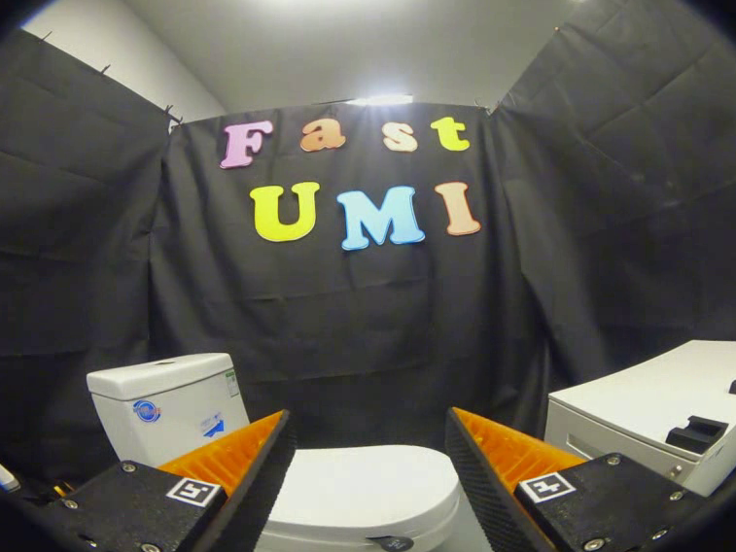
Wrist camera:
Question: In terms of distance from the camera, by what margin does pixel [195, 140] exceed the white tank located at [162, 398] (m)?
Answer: 0.93 m

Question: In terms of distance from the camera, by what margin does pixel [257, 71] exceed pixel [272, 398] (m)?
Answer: 0.95 m

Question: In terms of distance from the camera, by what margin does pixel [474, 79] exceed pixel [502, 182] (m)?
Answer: 0.82 m

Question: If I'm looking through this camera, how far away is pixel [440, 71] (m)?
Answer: 2.19 m

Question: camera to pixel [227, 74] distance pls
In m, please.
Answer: 2.14 m

